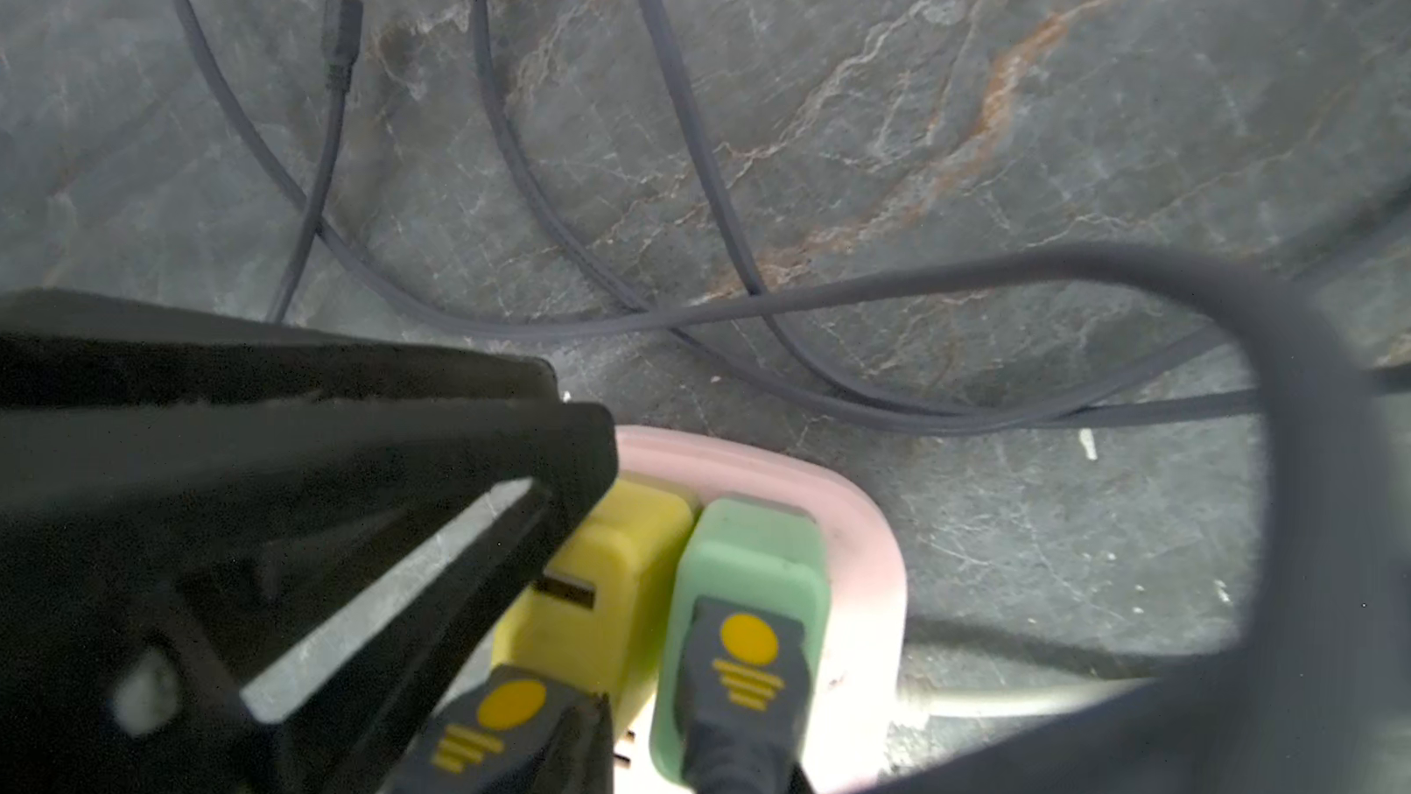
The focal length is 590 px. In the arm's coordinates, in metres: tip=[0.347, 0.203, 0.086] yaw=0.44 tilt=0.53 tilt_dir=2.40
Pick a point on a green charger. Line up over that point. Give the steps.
Green charger: pixel (754, 559)
Going straight down, the gripper lands at: (732, 580)
Offset right in the image ≈ 0.013 m
Offset up in the image ≈ 0.025 m
Image right, in the arm's axes = (cos(yaw), sin(yaw)) = (cos(0.44), sin(0.44)) = (0.905, 0.426)
Image up, in the arm's axes = (-sin(yaw), cos(yaw)) = (-0.426, 0.905)
Move = offset right * image right + offset up * image up = 0.013 * (0.905, 0.426) + 0.025 * (-0.426, 0.905) = (0.001, 0.028) m
New position = tip + move = (0.347, 0.203) + (0.001, 0.028) = (0.348, 0.231) m
Length of the move = sqrt(0.001^2 + 0.028^2) = 0.028 m
Already lined up (within 0.02 m)? 0.028 >= 0.02, so no
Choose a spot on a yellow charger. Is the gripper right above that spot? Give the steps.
Yellow charger: pixel (585, 628)
Going straight down, the gripper lands at: (732, 580)
Offset right in the image ≈ -0.016 m
Offset up in the image ≈ 0.013 m, ignoring height (the point only appears below the landing spot because of the viewpoint)
Image right, in the arm's axes = (cos(yaw), sin(yaw)) = (cos(0.44), sin(0.44)) = (0.905, 0.426)
Image up, in the arm's axes = (-sin(yaw), cos(yaw)) = (-0.426, 0.905)
Move = offset right * image right + offset up * image up = -0.016 * (0.905, 0.426) + 0.013 * (-0.426, 0.905) = (-0.020, 0.005) m
New position = tip + move = (0.347, 0.203) + (-0.020, 0.005) = (0.327, 0.208) m
Length of the move = sqrt((-0.020)^2 + 0.005^2) = 0.021 m
Lined up (within 0.02 m)? 0.021 >= 0.02, so no
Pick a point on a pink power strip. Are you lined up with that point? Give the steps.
Pink power strip: pixel (719, 468)
Going straight down, the gripper lands at: (732, 580)
Offset right in the image ≈ 0.001 m
Offset up in the image ≈ 0.034 m
Image right, in the arm's axes = (cos(yaw), sin(yaw)) = (cos(0.44), sin(0.44)) = (0.905, 0.426)
Image up, in the arm's axes = (-sin(yaw), cos(yaw)) = (-0.426, 0.905)
Move = offset right * image right + offset up * image up = 0.001 * (0.905, 0.426) + 0.034 * (-0.426, 0.905) = (-0.014, 0.031) m
New position = tip + move = (0.347, 0.203) + (-0.014, 0.031) = (0.333, 0.234) m
Length of the move = sqrt((-0.014)^2 + 0.031^2) = 0.034 m
Lined up (within 0.02 m)? 0.034 >= 0.02, so no
